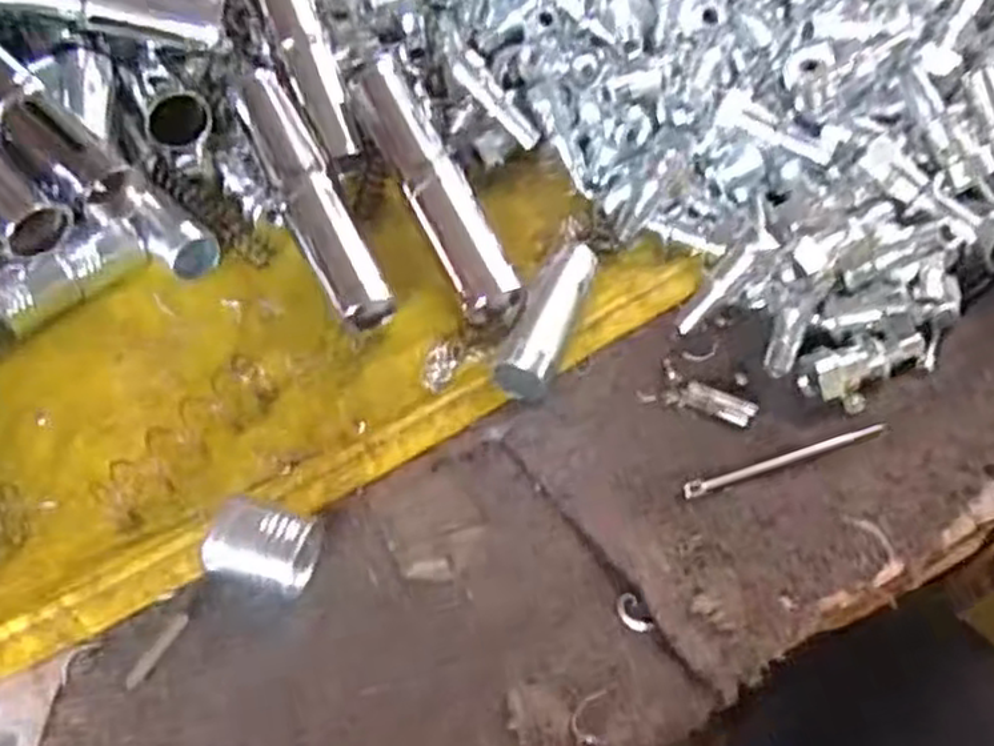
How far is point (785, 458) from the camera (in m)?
0.341
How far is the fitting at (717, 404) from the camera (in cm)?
35.9
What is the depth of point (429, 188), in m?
0.386
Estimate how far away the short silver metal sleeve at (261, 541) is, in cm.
31.2
